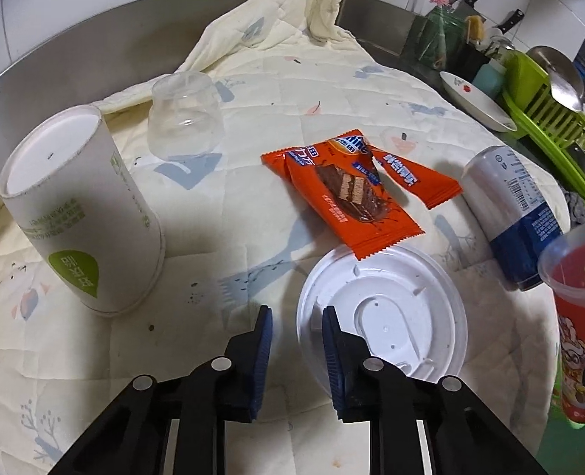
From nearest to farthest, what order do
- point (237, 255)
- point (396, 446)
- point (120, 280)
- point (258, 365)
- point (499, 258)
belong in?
1. point (396, 446)
2. point (258, 365)
3. point (120, 280)
4. point (237, 255)
5. point (499, 258)

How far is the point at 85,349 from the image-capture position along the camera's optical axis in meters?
0.098

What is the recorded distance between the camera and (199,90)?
154 mm

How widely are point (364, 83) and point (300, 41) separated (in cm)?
14.9

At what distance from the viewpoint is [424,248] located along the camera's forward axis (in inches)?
6.43

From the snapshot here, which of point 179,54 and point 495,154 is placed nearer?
point 495,154

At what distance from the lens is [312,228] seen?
0.158 metres

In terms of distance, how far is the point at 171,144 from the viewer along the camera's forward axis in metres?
0.178

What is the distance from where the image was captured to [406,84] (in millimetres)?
319

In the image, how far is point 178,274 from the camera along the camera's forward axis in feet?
0.428

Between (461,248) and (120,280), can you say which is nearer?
(120,280)

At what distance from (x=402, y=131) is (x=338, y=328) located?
22.2cm

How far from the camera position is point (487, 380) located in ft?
0.388

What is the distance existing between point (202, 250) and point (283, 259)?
0.046m

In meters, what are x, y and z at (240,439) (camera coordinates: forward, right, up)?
(0.093, -0.025, -0.092)

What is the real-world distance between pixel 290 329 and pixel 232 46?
0.307m

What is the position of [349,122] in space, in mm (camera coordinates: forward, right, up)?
(228, 53, 110)

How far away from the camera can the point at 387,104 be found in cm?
26.4

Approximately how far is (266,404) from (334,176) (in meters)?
0.132

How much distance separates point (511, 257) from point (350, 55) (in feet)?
1.243

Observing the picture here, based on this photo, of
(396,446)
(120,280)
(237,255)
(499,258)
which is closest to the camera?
(396,446)

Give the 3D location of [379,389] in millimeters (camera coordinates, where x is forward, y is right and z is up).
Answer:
(64, 25, -44)
